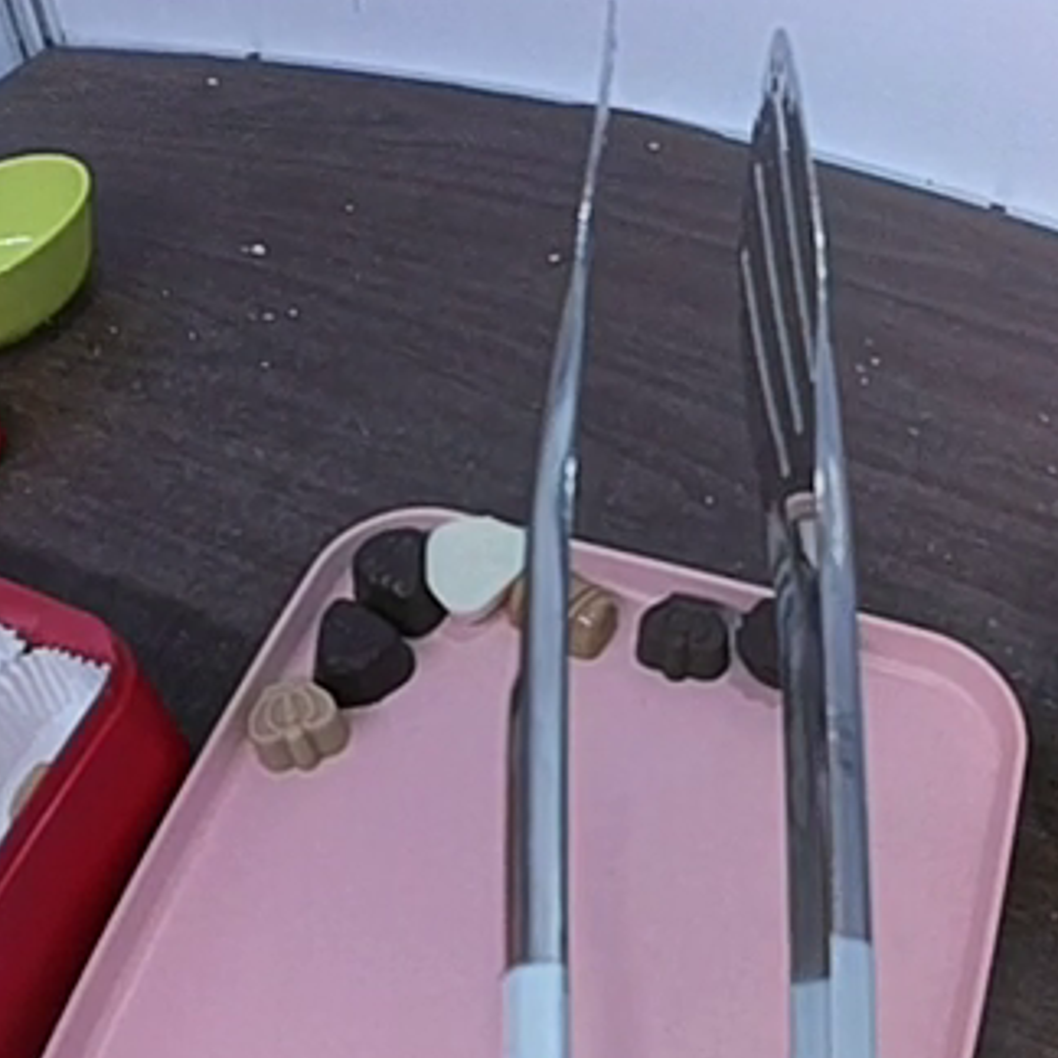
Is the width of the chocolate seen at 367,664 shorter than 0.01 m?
no

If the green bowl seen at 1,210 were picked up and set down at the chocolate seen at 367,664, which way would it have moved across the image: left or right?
right

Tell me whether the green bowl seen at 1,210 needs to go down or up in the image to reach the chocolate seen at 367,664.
down

